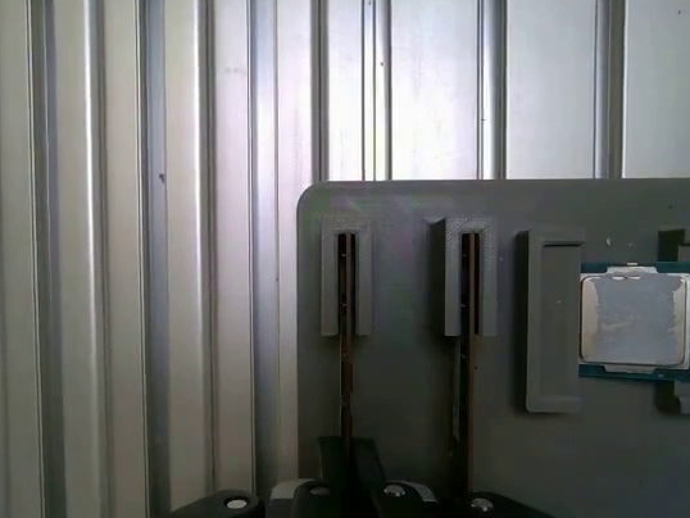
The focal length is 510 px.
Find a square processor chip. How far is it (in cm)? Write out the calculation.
Pixel: (640, 312)
Edge pixels: (640, 264), (640, 378)
Span in pixels = 378 − 264 = 114 px
Physical span ≈ 3.6 cm
Depth = focal length × physical span ÷ span in pixels = 510 × 3.6 ÷ 114 = 16.1 cm
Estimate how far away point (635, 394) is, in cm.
16.7
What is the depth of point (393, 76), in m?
0.173
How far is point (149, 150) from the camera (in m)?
0.179
